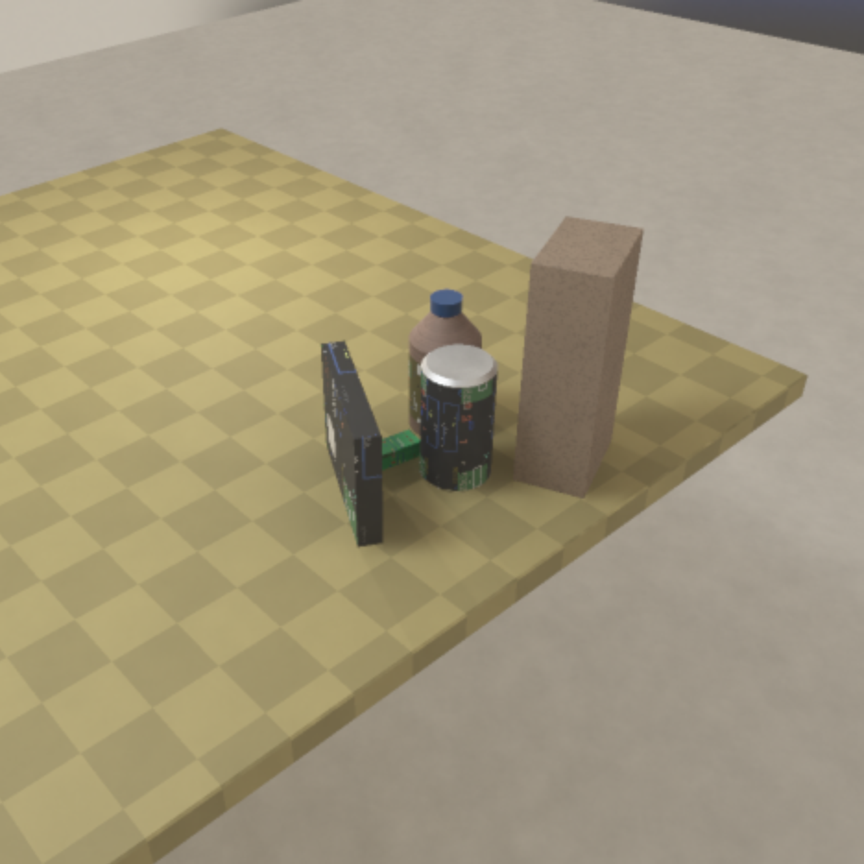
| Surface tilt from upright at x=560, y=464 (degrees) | 0° |
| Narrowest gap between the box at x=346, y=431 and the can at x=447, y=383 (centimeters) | 5.4 cm |
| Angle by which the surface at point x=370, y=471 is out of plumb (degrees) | 0° |
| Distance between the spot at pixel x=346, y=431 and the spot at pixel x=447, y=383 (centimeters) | 9.6 cm |
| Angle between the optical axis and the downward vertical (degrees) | 54° |
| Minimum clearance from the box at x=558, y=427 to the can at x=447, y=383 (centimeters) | 2.1 cm |
